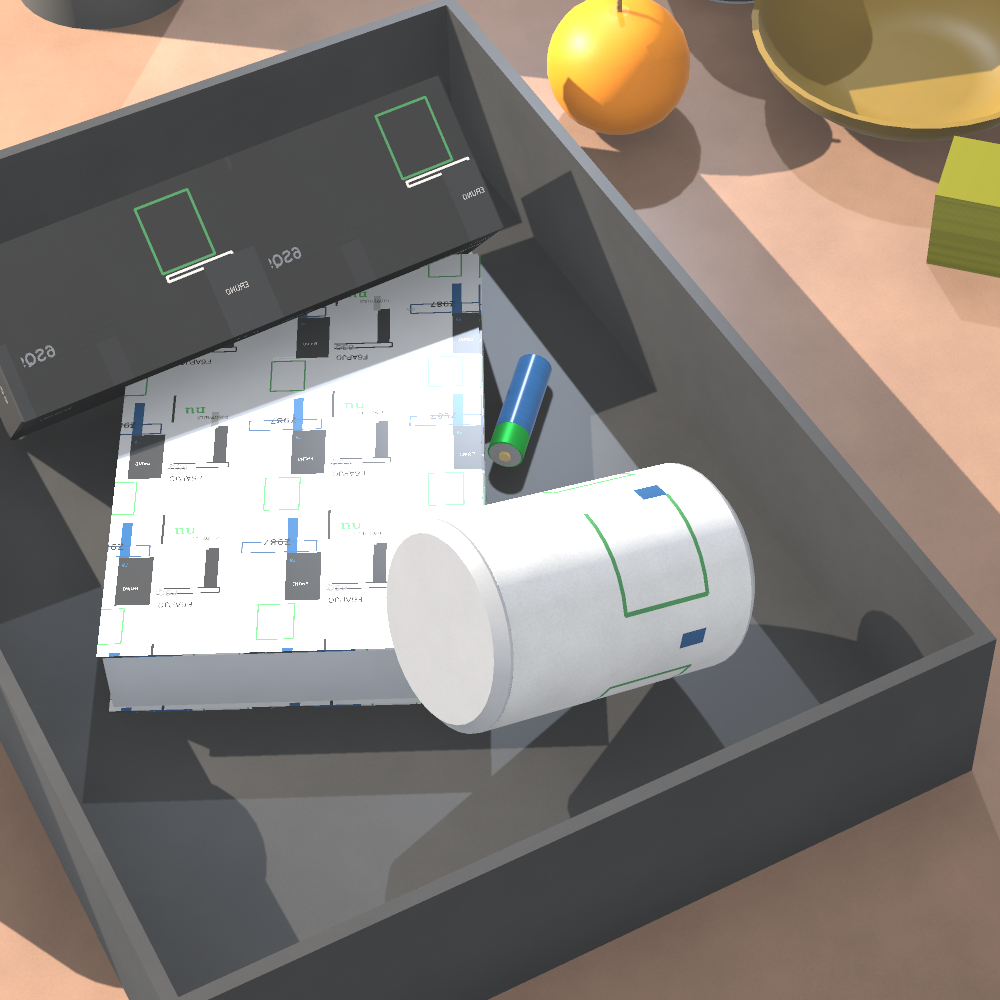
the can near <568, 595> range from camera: 857 millimetres
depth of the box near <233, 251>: 1001 millimetres
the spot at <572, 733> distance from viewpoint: 937 millimetres
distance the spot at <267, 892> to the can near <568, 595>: 151 millimetres
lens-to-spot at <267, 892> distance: 895 millimetres
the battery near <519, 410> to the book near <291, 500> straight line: 107 millimetres
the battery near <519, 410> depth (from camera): 1024 millimetres
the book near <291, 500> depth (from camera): 970 millimetres
